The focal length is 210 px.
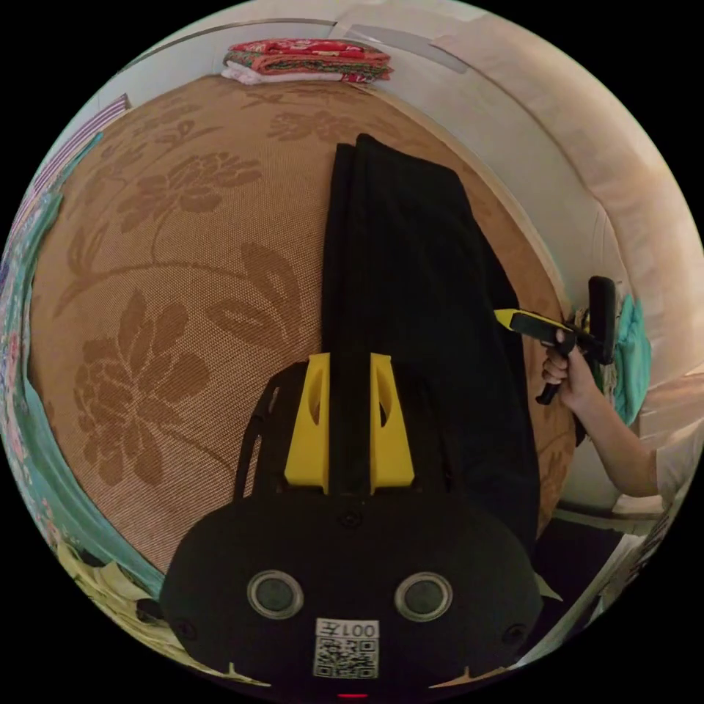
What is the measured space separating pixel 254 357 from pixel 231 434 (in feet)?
0.25

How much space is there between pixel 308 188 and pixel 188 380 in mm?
258

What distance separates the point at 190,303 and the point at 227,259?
5.9cm

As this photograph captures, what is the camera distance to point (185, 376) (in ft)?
0.51

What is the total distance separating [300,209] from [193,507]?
0.35 metres

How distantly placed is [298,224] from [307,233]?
0.057ft

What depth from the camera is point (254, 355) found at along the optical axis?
0.578 ft

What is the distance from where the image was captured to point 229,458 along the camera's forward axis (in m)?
0.16

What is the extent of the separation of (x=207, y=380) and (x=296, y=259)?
14.6 centimetres

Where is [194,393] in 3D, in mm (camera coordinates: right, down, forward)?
(-148, 32, 157)

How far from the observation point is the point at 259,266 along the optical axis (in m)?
0.18

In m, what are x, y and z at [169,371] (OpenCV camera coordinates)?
(-0.177, 0.012, 0.150)

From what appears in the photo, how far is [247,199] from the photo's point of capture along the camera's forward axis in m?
0.18

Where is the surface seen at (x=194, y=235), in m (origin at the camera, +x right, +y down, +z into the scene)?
(-0.178, -0.137, 0.163)

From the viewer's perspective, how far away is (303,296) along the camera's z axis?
194mm

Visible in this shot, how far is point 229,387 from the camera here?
0.549 feet

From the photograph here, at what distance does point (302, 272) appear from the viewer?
7.71 inches

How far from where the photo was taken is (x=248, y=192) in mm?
184
